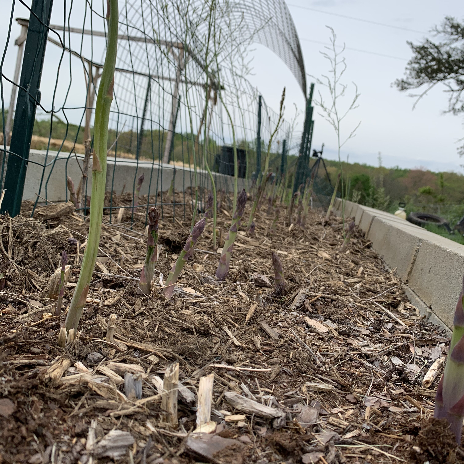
Input: Judge whether the concrete retaining wall near 115,181 lies more than 1.6 m away from the camera. Write 1 for yes and 0 for no.
Output: 1
Input: How far away from the viewer does the surface at 50,258 sit (metres)?
Output: 2.21 m
Input: How far back from the lens is the surface at 24,130 (metres)?
Output: 2.37 m
Input: what depth is the surface at 270,360 at
Answer in metres.
Output: 1.97 m
Input: what depth is the surface at 31,93 at
Answer in metres.
Output: 2.37 m
Input: From the surface at 50,258, how far is the concrete retaining wall near 115,181 (metres)?
Output: 1.45 m
